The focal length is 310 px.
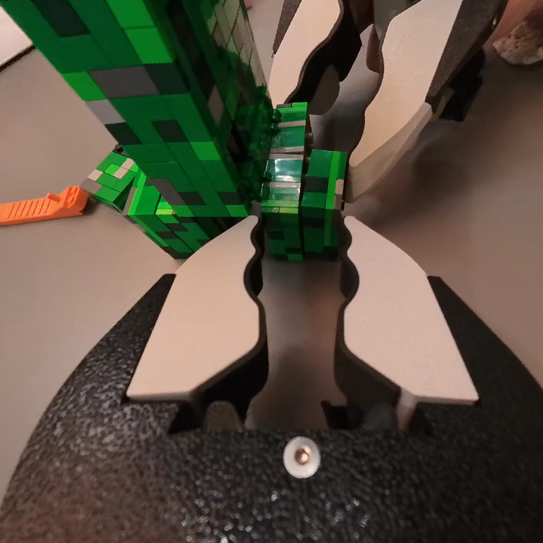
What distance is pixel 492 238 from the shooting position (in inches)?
5.90

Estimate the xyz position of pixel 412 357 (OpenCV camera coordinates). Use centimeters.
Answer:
(3.2, 1.9, 6.9)

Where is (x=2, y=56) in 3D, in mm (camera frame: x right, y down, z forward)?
(-270, -220, 321)

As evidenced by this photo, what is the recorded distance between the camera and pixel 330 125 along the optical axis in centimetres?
20.2

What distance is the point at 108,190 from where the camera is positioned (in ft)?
0.651

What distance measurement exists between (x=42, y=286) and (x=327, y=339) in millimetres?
173

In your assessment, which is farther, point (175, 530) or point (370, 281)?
point (370, 281)

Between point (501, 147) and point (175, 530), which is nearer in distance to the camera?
point (175, 530)

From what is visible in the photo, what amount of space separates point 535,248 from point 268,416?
15.3 centimetres

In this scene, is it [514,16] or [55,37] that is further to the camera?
[514,16]

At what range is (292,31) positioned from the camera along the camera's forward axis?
148 mm

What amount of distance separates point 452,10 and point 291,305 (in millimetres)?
145

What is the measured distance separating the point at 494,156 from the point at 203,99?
173mm

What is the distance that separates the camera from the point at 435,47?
11.1cm

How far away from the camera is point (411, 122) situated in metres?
0.121

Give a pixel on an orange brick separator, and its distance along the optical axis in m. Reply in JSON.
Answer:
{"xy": [35, 207], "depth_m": 0.220}

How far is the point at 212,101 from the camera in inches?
3.55

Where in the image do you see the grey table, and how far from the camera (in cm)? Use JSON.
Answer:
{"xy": [50, 292], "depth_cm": 19.7}

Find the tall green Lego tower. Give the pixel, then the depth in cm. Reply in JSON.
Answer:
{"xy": [137, 65], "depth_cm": 7.3}

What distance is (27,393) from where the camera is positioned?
175mm
